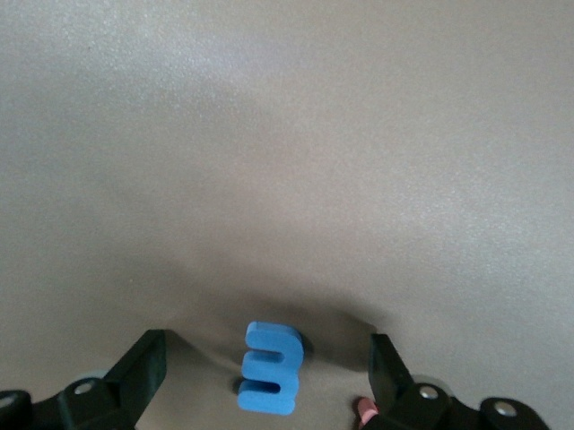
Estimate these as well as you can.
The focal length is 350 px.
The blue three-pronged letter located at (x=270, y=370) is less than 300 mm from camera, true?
yep
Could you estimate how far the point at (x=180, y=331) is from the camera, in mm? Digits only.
144
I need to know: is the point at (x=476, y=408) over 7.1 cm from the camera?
yep
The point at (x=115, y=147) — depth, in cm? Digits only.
13.3
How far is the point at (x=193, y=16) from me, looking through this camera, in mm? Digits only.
127
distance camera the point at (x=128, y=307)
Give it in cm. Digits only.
14.3
